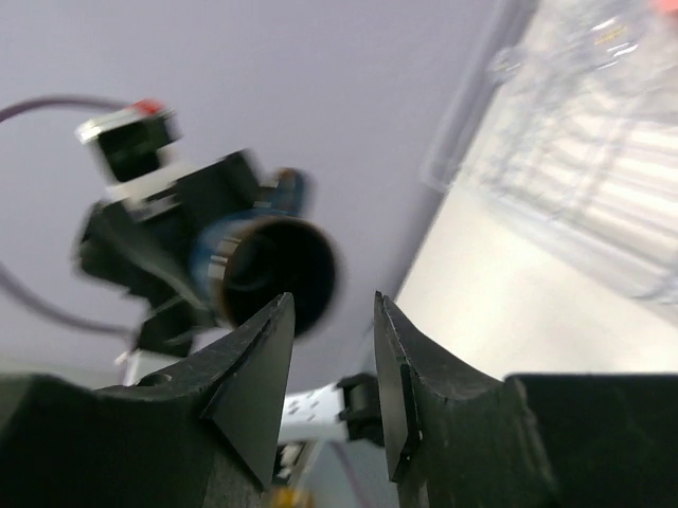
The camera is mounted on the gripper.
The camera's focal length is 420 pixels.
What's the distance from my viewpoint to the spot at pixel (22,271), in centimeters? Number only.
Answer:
70.1
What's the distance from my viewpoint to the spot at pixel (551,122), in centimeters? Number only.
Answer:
56.8
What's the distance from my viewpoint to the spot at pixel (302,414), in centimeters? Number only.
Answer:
56.0
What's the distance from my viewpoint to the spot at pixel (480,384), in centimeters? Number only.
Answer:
7.0
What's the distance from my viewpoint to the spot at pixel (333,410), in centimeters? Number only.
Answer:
56.0
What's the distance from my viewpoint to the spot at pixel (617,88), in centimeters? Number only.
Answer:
48.5
